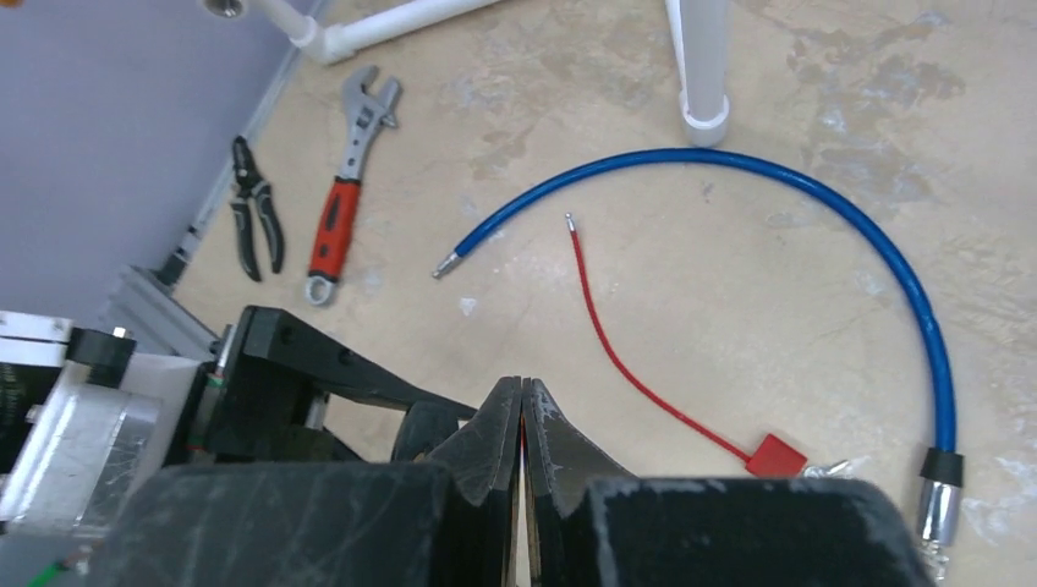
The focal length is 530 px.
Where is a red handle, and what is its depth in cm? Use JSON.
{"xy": [333, 239], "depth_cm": 53.4}
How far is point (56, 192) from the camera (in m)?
0.530
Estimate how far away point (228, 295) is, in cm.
58.8
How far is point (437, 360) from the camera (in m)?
0.497
